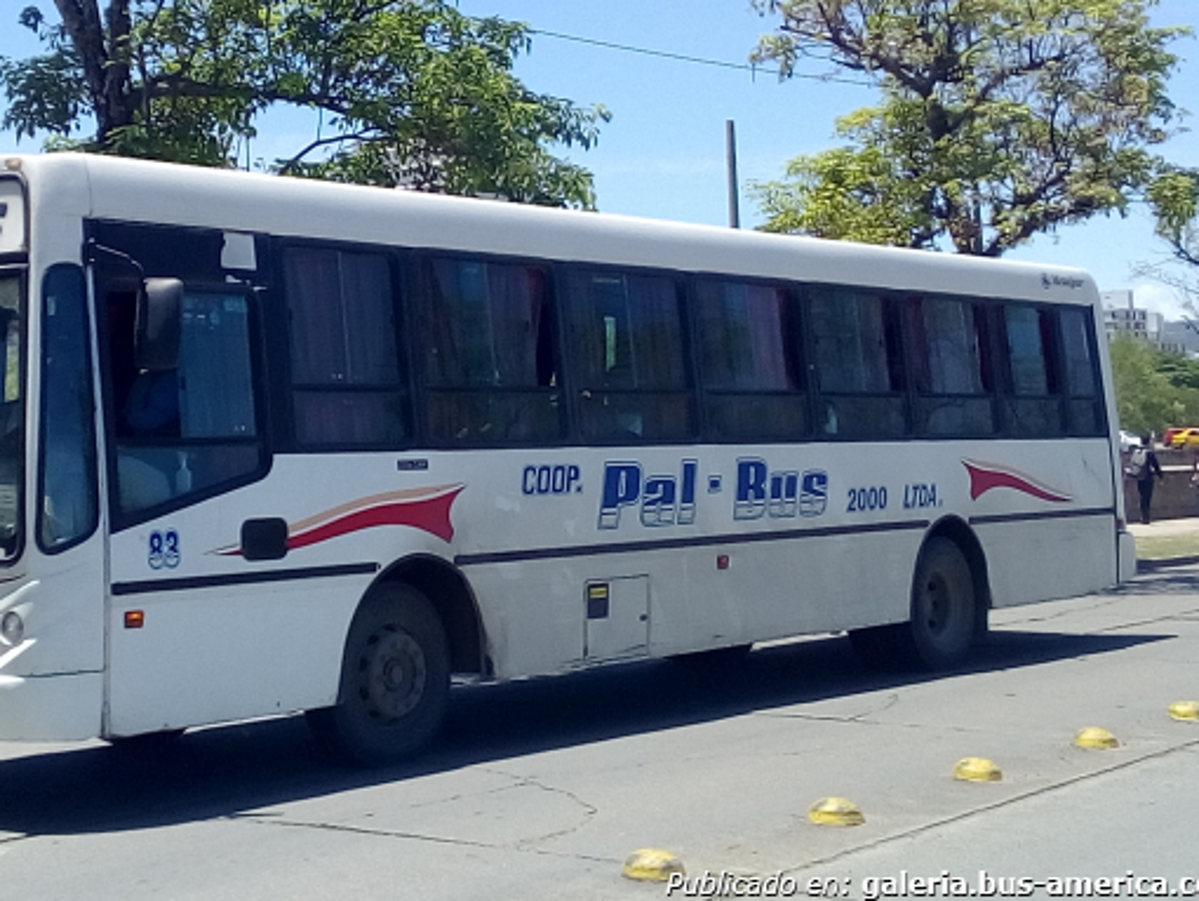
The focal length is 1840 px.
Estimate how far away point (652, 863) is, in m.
7.449
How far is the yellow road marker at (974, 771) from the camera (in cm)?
963.7
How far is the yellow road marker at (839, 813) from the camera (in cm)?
857.0
